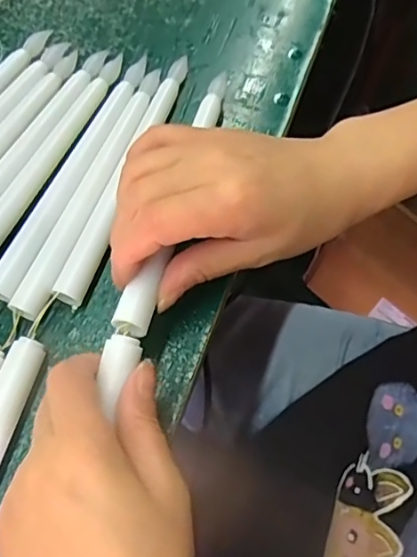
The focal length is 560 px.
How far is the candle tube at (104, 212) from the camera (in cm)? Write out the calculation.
Edges: (187, 57), (63, 301)
Actual size ≈ 15.4 cm
Size in the image = √((187 − 63)² + (301 − 57)²) = 274 px
Depth = focal length × actual size ÷ size in the image = 560 × 15.4 ÷ 274 = 31.5 cm
